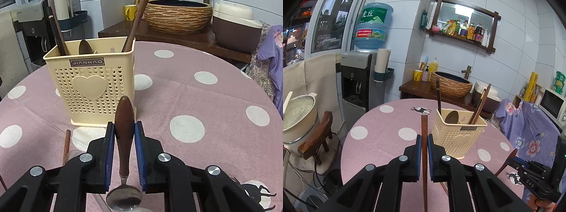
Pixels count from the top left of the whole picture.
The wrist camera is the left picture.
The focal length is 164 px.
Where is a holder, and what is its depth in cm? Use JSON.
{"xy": [93, 83], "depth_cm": 24.8}
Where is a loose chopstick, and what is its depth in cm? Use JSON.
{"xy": [66, 146], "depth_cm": 26.8}
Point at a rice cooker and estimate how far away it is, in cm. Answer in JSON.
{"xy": [237, 27], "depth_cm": 48.0}
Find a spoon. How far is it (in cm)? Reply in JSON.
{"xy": [125, 126], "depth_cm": 11.5}
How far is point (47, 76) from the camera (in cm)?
50.2
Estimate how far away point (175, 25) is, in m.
0.686
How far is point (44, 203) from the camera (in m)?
0.052
